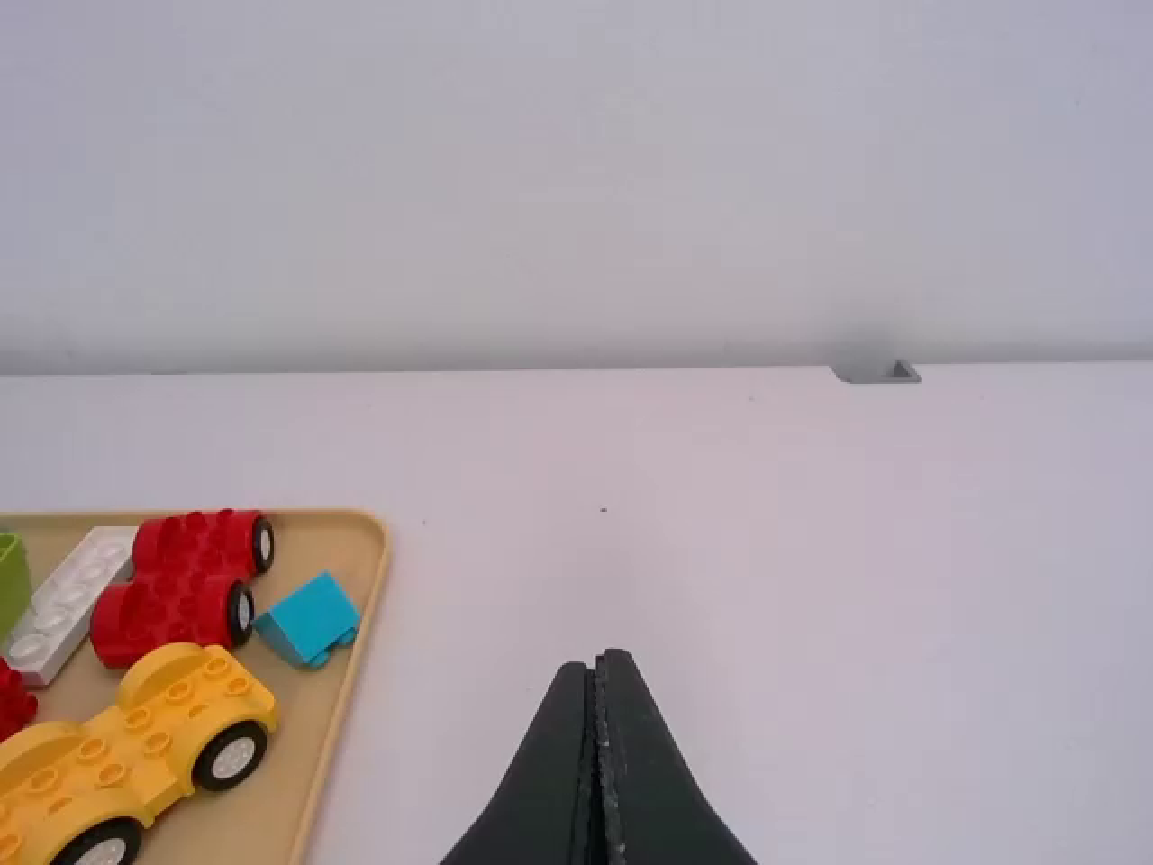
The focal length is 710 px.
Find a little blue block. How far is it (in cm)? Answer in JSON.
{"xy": [314, 620], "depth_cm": 31.6}
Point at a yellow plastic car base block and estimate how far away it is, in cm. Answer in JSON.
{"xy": [121, 764], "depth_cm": 25.0}
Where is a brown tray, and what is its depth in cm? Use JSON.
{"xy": [254, 824], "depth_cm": 26.1}
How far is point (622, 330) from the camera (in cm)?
58.1
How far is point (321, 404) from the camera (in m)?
0.52
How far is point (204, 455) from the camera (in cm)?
46.5
